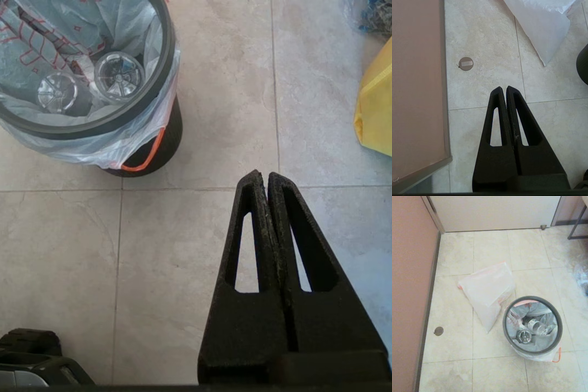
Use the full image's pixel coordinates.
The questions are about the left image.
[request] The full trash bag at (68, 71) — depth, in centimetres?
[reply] 55.6 cm
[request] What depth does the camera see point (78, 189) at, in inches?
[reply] 27.8 in
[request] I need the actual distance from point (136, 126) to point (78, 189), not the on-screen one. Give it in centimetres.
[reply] 30.4 cm
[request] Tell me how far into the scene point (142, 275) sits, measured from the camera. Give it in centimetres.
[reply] 65.4 cm
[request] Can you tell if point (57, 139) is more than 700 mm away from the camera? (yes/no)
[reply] no
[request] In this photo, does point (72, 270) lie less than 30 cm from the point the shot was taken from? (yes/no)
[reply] no
